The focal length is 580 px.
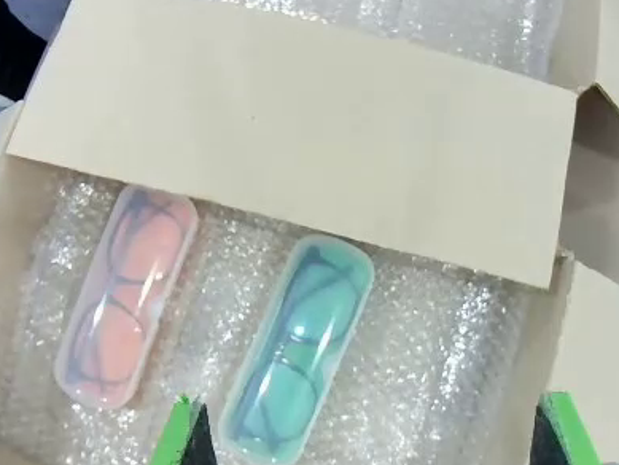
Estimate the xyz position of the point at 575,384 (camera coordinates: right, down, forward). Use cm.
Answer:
(15.6, 8.9, 30.6)

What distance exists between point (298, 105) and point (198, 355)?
7.66 inches

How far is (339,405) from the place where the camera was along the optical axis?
1.319 ft

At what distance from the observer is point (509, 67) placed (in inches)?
16.75

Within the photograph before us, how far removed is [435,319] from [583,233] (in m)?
0.140

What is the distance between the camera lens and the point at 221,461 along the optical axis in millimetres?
396

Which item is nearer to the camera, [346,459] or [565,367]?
[565,367]

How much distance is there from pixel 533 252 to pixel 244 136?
0.181 m

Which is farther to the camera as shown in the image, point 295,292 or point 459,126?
point 295,292

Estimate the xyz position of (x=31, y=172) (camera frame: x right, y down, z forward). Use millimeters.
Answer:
(-202, -44, 384)

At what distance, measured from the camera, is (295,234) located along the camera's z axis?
406mm

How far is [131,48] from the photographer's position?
35.5 centimetres

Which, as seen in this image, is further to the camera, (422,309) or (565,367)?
(422,309)

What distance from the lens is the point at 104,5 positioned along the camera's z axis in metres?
0.359

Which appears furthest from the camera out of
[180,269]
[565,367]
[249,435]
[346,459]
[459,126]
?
[180,269]

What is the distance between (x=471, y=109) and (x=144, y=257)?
25.8 cm

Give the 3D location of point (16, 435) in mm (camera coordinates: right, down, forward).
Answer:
(-236, 158, 400)

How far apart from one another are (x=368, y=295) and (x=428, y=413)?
9.8 centimetres

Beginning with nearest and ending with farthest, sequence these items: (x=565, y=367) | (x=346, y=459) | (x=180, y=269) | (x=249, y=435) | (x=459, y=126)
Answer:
(x=565, y=367) < (x=459, y=126) < (x=249, y=435) < (x=346, y=459) < (x=180, y=269)

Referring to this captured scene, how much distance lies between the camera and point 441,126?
0.330 meters

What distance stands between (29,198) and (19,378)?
142 millimetres

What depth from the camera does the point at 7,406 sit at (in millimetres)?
405

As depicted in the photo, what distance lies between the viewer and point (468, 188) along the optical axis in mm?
321
